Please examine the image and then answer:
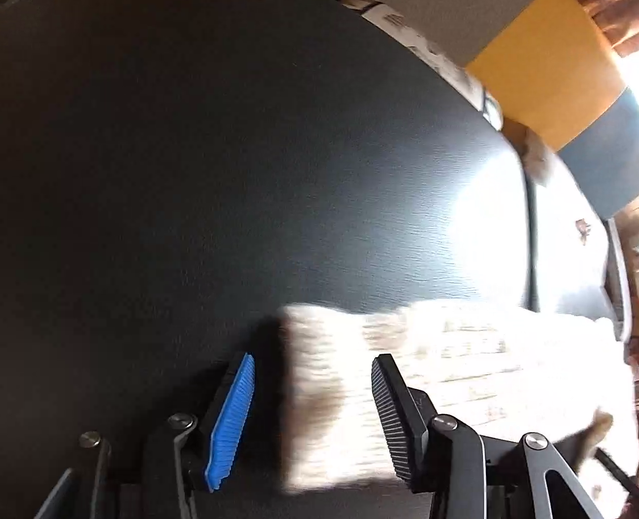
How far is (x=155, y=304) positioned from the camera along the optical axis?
120 mm

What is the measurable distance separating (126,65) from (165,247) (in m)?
0.14

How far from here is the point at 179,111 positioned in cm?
15.6

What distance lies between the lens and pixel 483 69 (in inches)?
25.95

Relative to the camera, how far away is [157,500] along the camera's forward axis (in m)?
0.05

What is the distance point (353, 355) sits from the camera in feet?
0.46

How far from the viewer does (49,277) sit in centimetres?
10.1

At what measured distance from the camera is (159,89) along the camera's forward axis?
155 millimetres

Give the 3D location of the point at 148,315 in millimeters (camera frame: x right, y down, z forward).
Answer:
(-71, 22, 117)

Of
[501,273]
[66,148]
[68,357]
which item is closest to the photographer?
[68,357]

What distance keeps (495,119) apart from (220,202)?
70.1 cm

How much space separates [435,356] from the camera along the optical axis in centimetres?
16.1

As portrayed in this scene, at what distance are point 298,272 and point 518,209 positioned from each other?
27.3 cm

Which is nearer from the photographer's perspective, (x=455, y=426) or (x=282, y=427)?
(x=455, y=426)

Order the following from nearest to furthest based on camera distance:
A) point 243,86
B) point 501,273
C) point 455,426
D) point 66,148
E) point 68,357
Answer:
point 455,426, point 68,357, point 66,148, point 243,86, point 501,273

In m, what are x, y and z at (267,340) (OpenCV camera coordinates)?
(-0.023, 0.036, 0.137)

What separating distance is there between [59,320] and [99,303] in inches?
0.82

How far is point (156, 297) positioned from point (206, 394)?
0.04 metres

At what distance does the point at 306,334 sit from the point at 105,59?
0.713 ft

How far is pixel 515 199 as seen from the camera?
0.982 ft

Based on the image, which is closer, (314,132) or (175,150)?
(175,150)

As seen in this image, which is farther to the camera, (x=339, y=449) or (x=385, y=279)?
(x=385, y=279)

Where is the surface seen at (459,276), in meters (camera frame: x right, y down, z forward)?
(0.097, 0.011, 0.207)
